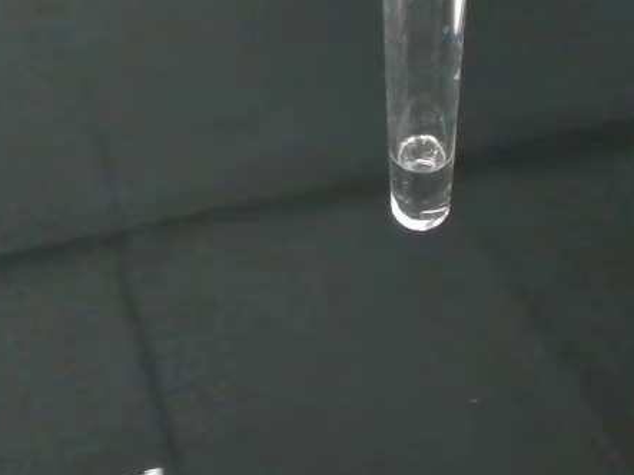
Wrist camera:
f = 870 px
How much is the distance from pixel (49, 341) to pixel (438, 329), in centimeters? The distance is about 21.4 cm.
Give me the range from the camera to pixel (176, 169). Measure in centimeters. The camera is 56.4 cm from pixel (176, 169).
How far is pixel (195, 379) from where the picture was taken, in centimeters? About 46.5 cm.
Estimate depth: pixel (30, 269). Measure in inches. 19.9 in from the camera.
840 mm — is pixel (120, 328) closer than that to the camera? yes
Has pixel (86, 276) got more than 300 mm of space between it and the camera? yes
